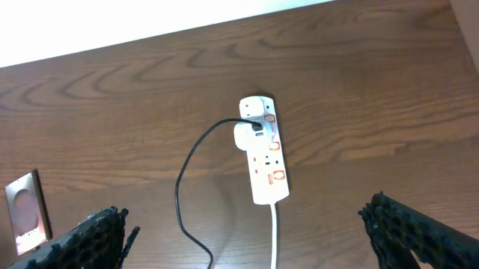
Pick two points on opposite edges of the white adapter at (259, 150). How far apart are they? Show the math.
True size: about 20.7 cm
Edges: (250, 96), (268, 204)
Size in the image = sqrt((268 - 250)^2 + (204 - 96)^2) = 109 px
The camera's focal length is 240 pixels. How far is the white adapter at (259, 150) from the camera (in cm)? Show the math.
Depth = focal length * true size / size in the image = 240 * 20.7 / 109 = 45.6 cm
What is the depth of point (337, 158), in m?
0.458
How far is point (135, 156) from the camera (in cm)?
52.4
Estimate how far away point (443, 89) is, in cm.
45.8
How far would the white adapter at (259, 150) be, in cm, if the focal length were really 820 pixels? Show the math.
Depth = focal length * true size / size in the image = 820 * 20.7 / 109 = 155.7 cm
